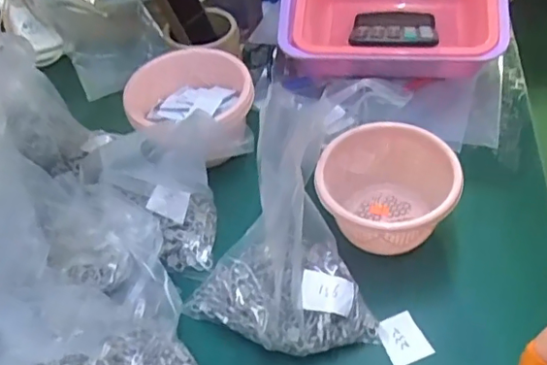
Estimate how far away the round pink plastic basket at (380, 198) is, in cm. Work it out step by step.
Opposite edges: (314, 186), (463, 186)
True span ≈ 16.6 cm
Apparent span = 463 - 314 = 149 px
Focal length ≈ 560 px
Depth = focal length × true span / apparent span = 560 × 16.6 / 149 = 62.4 cm
